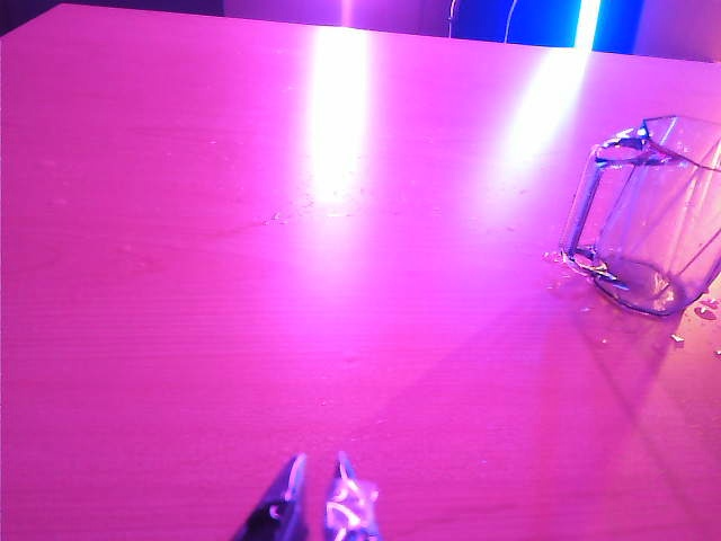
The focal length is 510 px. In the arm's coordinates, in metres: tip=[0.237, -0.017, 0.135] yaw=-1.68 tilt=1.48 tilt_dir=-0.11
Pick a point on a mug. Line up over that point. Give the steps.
Mug: pixel (651, 220)
Spot straight below the gripper: below the image
Gap right in the image ≈ 0.172 m
Gap up in the image ≈ 0.205 m
Image right, in the arm's axes = (cos(yaw), sin(yaw)) = (cos(-1.68), sin(-1.68)) = (-0.109, -0.994)
Image up, in the arm's axes = (-sin(yaw), cos(yaw)) = (0.994, -0.109)
Move = gap right · image right + gap up · image up = 0.172 · (-0.109, -0.994) + 0.205 · (0.994, -0.109) = (0.185, -0.193) m
New position = tip + move = (0.237, -0.017) + (0.185, -0.193) = (0.422, -0.210) m
Length of the move = √(0.185² + (-0.193)²) = 0.267 m
Lined up to begin with (within 0.02 m)? 0.267 ≥ 0.02, so no
